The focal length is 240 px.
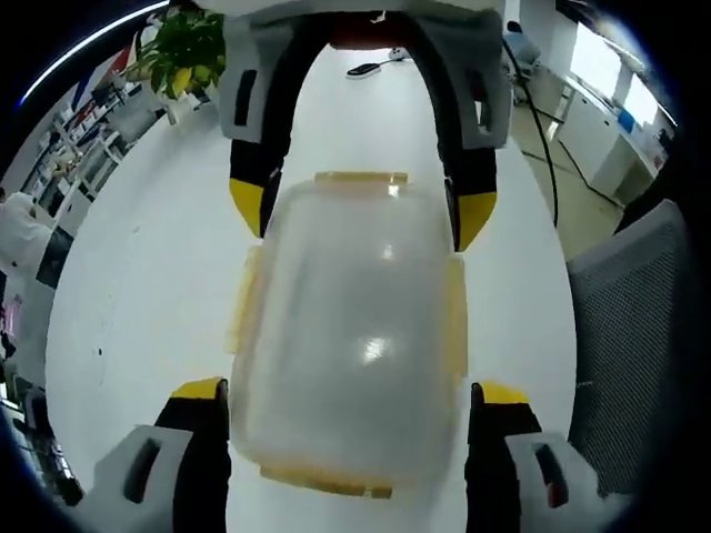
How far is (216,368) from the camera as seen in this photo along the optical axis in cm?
16.9

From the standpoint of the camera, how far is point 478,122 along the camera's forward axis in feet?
0.226

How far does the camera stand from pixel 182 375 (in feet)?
0.549

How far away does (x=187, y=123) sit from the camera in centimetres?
42.6

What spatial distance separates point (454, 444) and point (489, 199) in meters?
0.167

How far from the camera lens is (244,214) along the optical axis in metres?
0.115

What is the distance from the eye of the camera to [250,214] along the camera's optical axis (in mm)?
115

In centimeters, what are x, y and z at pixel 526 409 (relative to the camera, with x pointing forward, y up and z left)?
(6.2, -5.3, -6.9)

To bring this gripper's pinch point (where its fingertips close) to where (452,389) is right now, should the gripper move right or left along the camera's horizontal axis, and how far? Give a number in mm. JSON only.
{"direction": "right", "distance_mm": 80}

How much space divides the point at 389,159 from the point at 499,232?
0.148m

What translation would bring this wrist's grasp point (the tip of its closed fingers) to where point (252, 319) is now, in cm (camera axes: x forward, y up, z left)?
(5.4, 1.4, 7.8)

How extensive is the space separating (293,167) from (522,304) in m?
0.287

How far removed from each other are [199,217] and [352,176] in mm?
195

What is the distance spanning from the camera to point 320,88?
37.7 centimetres

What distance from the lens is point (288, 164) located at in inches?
10.34

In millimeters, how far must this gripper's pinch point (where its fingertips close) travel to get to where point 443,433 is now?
104

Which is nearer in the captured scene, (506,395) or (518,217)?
(506,395)

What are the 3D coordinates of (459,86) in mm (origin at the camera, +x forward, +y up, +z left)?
(58, 69, -39)

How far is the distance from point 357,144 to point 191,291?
25.9cm

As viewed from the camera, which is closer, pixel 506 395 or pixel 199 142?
pixel 506 395

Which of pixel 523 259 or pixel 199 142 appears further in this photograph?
pixel 199 142

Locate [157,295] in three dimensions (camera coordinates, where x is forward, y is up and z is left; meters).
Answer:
(0.206, -0.024, 0.228)

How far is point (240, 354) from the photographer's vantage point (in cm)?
17.0

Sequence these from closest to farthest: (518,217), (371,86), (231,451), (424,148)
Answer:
(231,451), (518,217), (424,148), (371,86)

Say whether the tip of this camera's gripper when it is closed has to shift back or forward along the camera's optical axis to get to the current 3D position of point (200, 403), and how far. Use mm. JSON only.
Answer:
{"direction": "back", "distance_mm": 56}

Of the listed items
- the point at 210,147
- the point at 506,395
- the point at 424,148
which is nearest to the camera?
the point at 506,395
